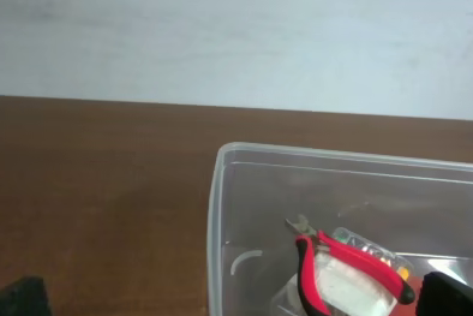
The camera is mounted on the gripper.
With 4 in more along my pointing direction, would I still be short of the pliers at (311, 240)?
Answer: Yes
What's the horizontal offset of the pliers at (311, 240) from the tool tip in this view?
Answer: 0.058 m to the right, roughly.
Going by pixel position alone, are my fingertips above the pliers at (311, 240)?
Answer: No.
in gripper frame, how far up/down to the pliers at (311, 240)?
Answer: It's 0.117 m down in the gripper's frame.
